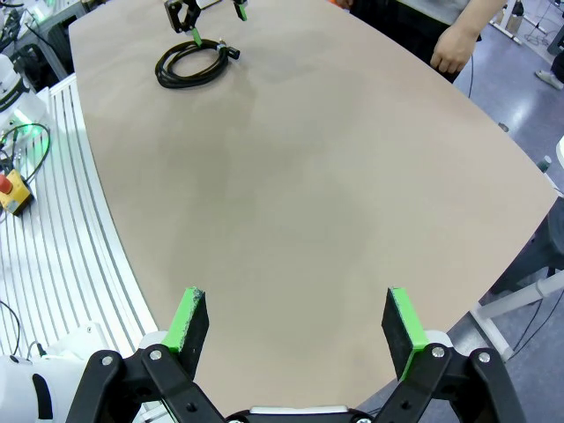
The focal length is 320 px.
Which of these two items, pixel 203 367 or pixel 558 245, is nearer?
pixel 203 367

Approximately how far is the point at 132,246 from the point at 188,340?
0.317 meters

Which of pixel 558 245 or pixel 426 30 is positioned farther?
pixel 558 245

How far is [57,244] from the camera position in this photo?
0.546 m

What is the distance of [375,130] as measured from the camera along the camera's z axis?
0.443 meters

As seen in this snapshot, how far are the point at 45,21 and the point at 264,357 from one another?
1978 mm

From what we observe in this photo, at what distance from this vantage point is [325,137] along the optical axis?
439 mm

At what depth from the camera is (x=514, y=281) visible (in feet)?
3.542

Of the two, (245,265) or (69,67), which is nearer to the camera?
(245,265)

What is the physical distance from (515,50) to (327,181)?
2.992 metres

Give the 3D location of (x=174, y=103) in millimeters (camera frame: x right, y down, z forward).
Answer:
(-181, -192, 488)

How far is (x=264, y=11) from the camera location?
24.22 inches

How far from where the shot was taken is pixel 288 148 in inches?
17.04

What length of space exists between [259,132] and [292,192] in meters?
0.111

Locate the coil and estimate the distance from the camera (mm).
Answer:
(189, 67), 530 mm

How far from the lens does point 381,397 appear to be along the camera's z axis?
40.76 inches

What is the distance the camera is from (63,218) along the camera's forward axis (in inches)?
22.54

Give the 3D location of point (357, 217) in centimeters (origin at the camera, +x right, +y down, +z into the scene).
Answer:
(9.1, -0.1, 38.3)
